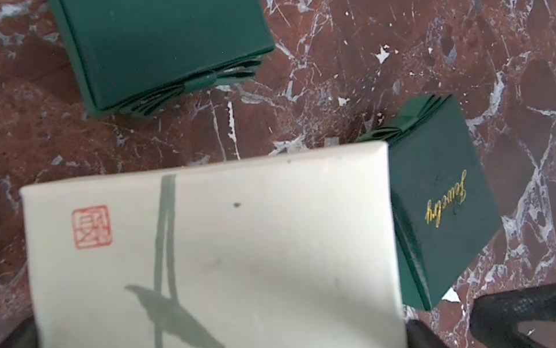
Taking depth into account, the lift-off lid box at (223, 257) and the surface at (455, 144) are 7.7 inches apart.
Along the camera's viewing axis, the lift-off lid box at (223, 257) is 3.6 inches out.
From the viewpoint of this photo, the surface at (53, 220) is 3.4 inches away.
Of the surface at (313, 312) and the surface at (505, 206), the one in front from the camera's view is the surface at (313, 312).
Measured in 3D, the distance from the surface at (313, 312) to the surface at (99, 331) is 1.9 inches.
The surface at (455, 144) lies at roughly 9.5 inches from the camera.
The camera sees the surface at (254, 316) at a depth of 3.6 inches.
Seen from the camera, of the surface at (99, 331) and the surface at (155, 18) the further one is the surface at (155, 18).
